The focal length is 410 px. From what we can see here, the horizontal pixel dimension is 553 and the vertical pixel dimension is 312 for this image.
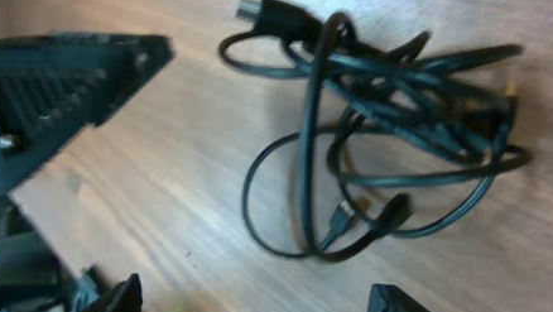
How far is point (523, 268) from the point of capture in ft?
0.798

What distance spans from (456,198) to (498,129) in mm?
55

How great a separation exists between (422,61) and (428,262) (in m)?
0.132

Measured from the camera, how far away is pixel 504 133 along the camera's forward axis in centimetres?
22.6

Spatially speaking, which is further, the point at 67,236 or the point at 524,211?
the point at 67,236

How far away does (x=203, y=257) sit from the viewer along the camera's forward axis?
434 mm

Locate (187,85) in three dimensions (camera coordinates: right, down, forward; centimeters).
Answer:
(-9.2, -7.3, 41.8)

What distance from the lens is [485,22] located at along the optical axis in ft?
0.790

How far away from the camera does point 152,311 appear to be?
516 mm

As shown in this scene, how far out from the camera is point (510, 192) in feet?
0.797

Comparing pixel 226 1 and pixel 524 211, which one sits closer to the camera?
pixel 524 211

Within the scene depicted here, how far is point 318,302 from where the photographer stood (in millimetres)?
342

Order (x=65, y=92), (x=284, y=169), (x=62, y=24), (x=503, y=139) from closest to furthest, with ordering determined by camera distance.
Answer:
1. (x=65, y=92)
2. (x=503, y=139)
3. (x=284, y=169)
4. (x=62, y=24)

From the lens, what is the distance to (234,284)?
40.8 centimetres

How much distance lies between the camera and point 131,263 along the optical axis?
535 millimetres

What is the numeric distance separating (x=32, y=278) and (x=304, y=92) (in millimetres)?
2657

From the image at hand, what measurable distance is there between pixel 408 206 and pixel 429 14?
0.126m

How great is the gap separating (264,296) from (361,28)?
249 mm

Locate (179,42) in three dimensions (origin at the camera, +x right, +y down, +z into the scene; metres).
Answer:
(-0.100, -0.117, 0.418)

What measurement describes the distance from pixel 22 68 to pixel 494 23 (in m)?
0.244

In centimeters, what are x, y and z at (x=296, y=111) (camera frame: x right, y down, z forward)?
(1.6, -3.6, 33.5)

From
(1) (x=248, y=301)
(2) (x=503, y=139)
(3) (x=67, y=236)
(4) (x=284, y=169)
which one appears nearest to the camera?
(2) (x=503, y=139)
